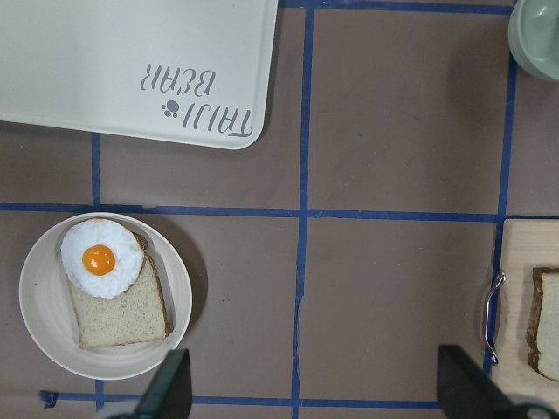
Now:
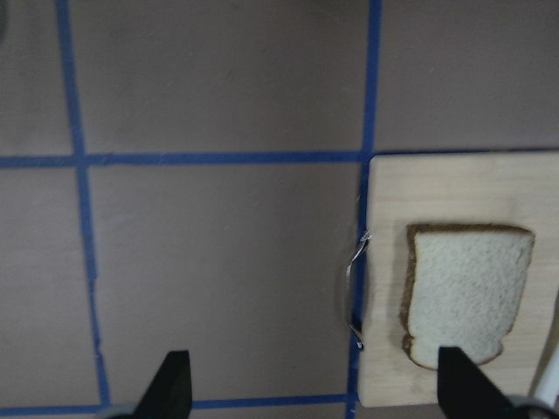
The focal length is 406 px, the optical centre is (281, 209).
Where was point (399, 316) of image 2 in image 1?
[526, 337]
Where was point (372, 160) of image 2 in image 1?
[506, 221]
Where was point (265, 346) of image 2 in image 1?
[420, 358]
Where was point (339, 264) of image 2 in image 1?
[479, 296]
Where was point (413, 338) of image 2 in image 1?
[540, 353]
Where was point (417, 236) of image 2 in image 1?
[543, 275]
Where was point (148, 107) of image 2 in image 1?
[353, 180]
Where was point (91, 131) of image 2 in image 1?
[313, 194]
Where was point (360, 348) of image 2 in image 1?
[494, 362]
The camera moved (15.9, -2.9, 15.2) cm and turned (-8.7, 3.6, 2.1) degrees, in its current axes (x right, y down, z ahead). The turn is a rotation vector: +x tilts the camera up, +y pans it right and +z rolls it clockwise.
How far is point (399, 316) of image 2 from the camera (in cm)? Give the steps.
Same point in image 1: (526, 337)
Lens distortion: small
Without the rotation = (526, 337) rotated by (8.7, -3.6, -2.1) degrees = (488, 261)
Disparity in x = 488 - 399 = 89 px
Pixels from centre = 488 - 281 = 207 px
Depth = (focal length · move right - pixels from centre · move ahead) / disparity = (406 · 15.9 - 207 · 15.2) / 89 = (6455.4 - 3146.4) / 89 = 3309 / 89 = 37.2 cm
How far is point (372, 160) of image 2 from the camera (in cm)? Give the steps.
Same point in image 1: (506, 221)
Lens distortion: small
Without the rotation = (506, 221) rotated by (8.7, -3.6, -2.1) degrees = (475, 152)
Disparity in x = 475 - 372 = 103 px
Pixels from centre = 475 - 281 = 194 px
Depth = (focal length · move right - pixels from centre · move ahead) / disparity = (406 · 15.9 - 194 · 15.2) / 103 = (6455.4 - 2948.8) / 103 = 3506.6 / 103 = 34.0 cm
